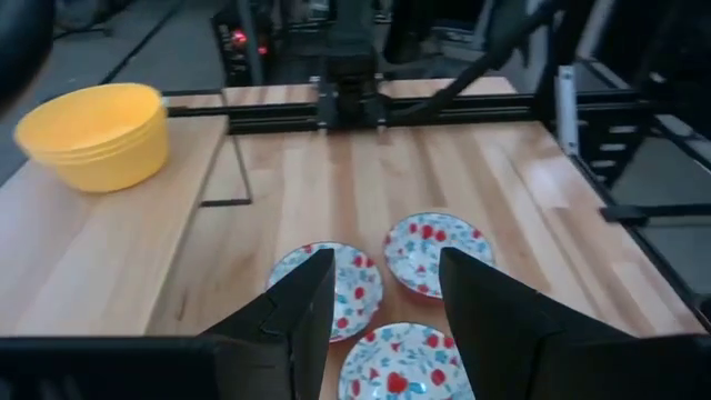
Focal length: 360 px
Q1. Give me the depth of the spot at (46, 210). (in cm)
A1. Roughly 32.0 cm

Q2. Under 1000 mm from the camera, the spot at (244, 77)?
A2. No

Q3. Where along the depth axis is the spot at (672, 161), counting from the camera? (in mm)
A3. Roughly 1932 mm

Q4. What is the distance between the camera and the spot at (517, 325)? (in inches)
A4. Roughly 2.6 in

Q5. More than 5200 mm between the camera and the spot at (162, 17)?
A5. No

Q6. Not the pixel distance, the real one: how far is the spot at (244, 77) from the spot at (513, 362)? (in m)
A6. Roughly 2.678 m

